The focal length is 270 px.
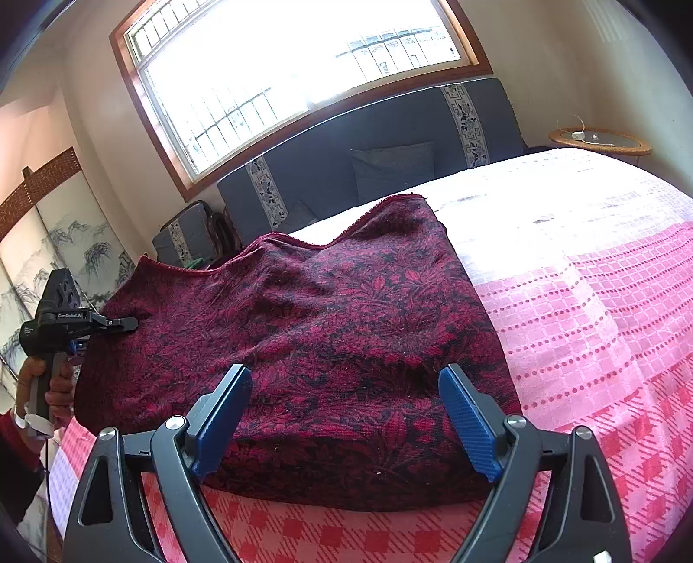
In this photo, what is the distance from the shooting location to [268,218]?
4.289 ft

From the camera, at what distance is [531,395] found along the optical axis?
0.12 metres

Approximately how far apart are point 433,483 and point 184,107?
7.141 ft

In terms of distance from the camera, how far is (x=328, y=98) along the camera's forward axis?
3.909 ft

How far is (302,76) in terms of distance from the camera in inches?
45.26

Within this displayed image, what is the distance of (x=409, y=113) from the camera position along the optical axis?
3.050 feet

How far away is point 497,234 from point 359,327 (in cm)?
19.4

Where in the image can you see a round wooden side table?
(599, 141)

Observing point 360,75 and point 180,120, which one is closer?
point 360,75

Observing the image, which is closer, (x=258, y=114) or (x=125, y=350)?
(x=125, y=350)

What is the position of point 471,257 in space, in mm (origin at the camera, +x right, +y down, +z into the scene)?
(120, -35, 233)

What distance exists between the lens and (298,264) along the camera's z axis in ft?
0.76

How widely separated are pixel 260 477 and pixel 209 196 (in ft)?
5.66

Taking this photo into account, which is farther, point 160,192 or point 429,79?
point 160,192

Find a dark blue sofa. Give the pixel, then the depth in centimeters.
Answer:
(390, 143), 100.5 centimeters

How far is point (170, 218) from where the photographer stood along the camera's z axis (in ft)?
5.13

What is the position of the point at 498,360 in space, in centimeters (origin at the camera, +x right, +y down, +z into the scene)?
(7.3, 3.1, 10.9)

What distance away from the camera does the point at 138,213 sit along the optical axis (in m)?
1.54

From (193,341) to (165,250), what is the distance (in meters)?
1.71
